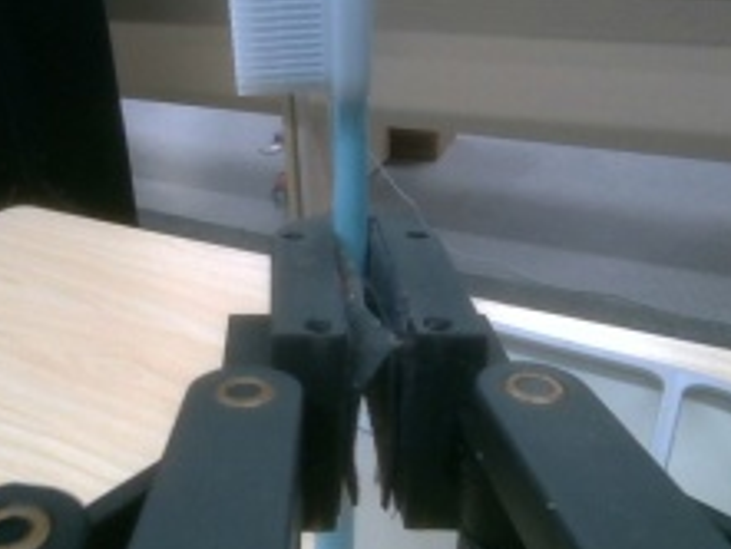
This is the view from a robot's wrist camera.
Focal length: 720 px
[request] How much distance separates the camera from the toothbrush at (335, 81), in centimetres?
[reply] 9.2 cm
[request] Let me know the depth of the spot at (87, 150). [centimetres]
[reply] 138.6 cm
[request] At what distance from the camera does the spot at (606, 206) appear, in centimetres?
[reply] 207.1 cm
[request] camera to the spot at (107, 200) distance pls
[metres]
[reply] 1.423 m
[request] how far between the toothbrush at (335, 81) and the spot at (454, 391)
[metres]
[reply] 0.041 m
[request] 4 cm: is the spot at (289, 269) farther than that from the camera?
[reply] yes
